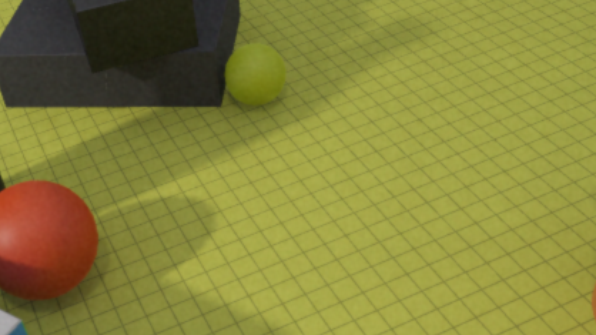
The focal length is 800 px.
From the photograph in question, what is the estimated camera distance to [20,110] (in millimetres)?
577

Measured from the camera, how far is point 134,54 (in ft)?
1.73

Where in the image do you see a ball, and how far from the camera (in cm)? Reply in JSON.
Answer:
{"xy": [37, 240], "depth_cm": 39.6}

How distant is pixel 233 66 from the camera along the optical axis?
545 millimetres

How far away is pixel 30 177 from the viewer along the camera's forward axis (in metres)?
0.52

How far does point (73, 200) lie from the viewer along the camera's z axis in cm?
41.9

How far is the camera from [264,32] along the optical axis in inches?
25.31
